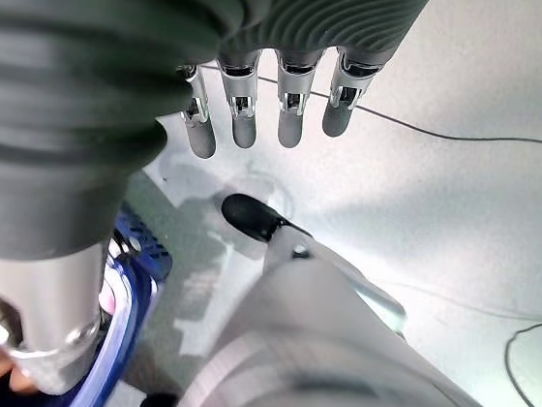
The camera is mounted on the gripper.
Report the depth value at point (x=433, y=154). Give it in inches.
24.0 inches.
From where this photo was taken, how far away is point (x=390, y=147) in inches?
24.0 inches.
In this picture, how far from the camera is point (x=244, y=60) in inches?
4.6 inches.
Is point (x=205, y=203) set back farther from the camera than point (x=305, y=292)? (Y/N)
Y.
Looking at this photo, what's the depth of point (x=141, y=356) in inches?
22.5 inches.
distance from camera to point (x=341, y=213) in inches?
23.6 inches.
